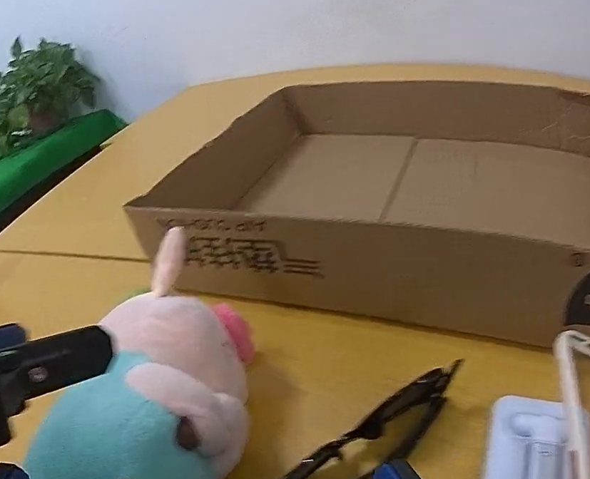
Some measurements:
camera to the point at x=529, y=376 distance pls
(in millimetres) 245 millimetres.
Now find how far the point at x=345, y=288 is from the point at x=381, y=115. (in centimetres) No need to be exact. 33 centimetres.
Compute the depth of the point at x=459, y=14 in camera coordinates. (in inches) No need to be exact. 33 inches.
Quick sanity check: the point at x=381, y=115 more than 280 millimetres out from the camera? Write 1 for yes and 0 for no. 1
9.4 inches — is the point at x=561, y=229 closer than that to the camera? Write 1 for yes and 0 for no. 0
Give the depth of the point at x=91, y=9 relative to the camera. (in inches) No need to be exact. 44 inches.
